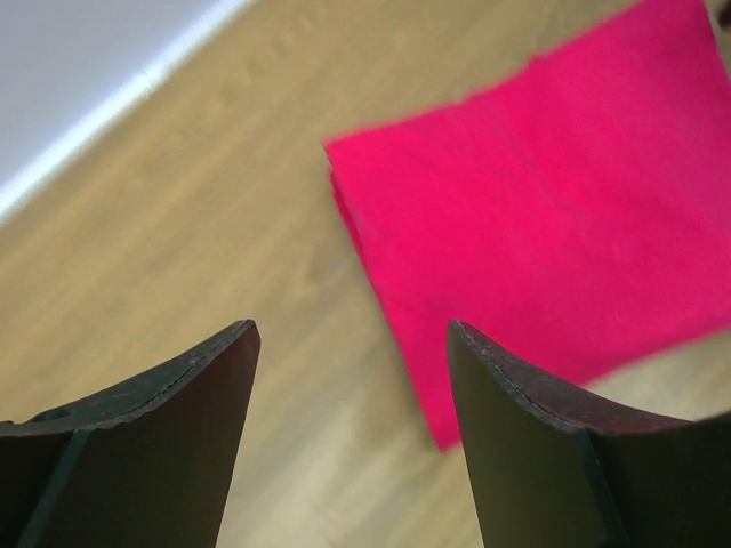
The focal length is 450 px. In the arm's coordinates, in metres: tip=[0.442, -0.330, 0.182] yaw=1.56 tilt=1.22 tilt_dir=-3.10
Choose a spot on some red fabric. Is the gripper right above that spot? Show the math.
Red fabric: at (549, 210)
Spot straight below the gripper: (395, 381)
Gap right in the image ≈ 0.109 m
Gap up in the image ≈ 0.109 m
Image right, in the arm's axes = (cos(yaw), sin(yaw)) = (cos(1.56), sin(1.56)) = (0.011, 1.000)
Image up, in the arm's axes = (-sin(yaw), cos(yaw)) = (-1.000, 0.011)
Move = gap right × image right + gap up × image up = 0.109 × (0.011, 1.000) + 0.109 × (-1.000, 0.011) = (-0.108, 0.110) m
New position = tip + move = (0.442, -0.330) + (-0.108, 0.110) = (0.334, -0.220) m
Length of the move = √((-0.108)² + 0.110²) = 0.154 m
Lined up (within 0.02 m)? 0.154 ≥ 0.02, so no
